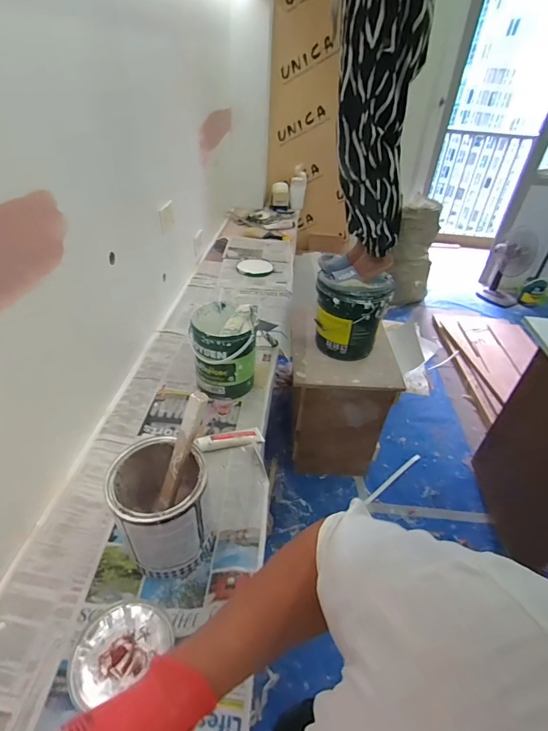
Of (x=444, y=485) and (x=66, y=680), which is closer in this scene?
(x=66, y=680)

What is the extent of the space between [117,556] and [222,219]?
2240 millimetres

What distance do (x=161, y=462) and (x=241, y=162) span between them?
2.168m

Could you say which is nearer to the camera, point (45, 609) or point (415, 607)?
point (415, 607)

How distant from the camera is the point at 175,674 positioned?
0.303 metres

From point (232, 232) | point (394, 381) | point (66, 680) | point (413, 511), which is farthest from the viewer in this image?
point (232, 232)

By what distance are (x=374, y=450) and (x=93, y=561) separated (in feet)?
4.865

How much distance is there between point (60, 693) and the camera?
1.852 feet

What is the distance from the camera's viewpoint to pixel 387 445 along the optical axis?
7.164 feet

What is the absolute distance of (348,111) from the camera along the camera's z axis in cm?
111.1

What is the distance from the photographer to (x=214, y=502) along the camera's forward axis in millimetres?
823

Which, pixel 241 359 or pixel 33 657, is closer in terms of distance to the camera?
pixel 33 657

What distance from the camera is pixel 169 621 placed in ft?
2.109

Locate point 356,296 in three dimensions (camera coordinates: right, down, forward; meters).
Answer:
(0.323, -0.273, 1.497)

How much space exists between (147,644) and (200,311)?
742 millimetres

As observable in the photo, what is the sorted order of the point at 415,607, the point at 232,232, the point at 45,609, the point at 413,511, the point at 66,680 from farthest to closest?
the point at 232,232, the point at 413,511, the point at 45,609, the point at 66,680, the point at 415,607

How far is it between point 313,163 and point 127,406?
2186 mm

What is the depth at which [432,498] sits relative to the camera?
194.3 cm

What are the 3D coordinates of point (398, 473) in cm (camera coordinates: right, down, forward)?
(66.9, 58.2, 205.3)

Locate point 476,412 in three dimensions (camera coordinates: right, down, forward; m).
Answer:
(1.359, 0.313, 2.559)

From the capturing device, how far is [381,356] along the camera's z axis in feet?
5.637

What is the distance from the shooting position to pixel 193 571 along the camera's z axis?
714mm

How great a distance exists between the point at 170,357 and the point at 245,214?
1.532 metres
